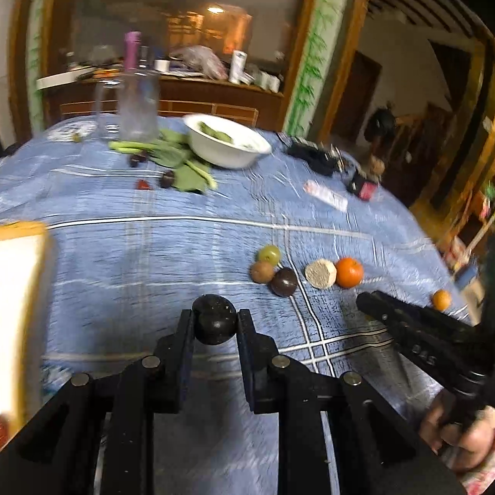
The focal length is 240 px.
Input: Not the length, the width: how wide is the dark round fruit @ 284,284?
Output: 2.7 cm.
Input: What distance separates the orange @ 350,270 from the camera?
Output: 22.4 cm.
